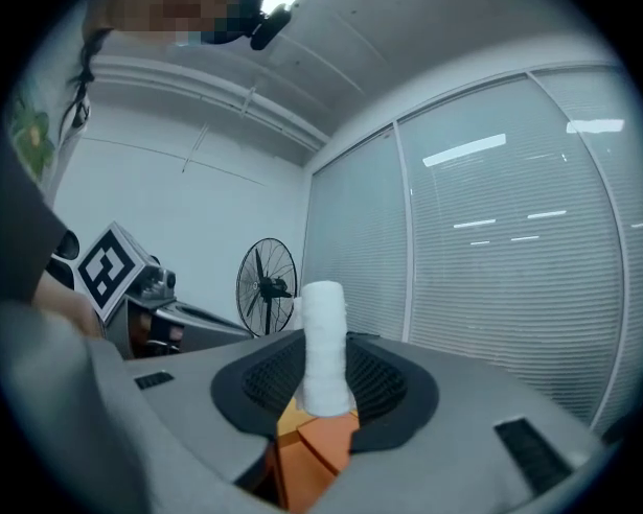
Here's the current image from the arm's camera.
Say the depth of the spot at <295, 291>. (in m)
~1.030 m
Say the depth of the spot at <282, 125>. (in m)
~1.525 m
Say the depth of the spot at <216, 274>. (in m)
~1.415 m
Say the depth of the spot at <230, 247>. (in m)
~1.504 m
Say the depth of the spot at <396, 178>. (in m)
~0.967 m
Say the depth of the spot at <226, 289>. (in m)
~1.457 m
